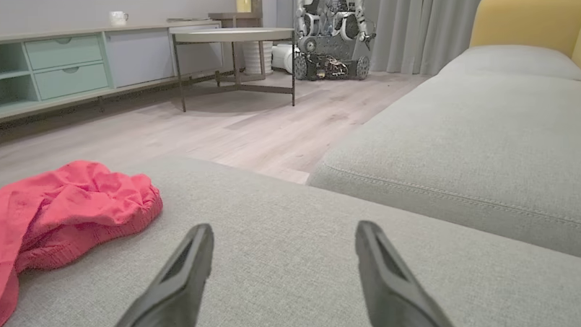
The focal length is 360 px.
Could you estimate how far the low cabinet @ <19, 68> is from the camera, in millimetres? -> roughly 1781 mm
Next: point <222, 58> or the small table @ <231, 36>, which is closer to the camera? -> the small table @ <231, 36>
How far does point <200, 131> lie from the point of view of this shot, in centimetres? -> roughly 193.4 cm
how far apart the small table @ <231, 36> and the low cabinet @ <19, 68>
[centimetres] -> roughly 110.5 cm
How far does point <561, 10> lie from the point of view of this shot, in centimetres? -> roughly 218.4 cm
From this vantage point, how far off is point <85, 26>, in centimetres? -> roughly 225.7 cm
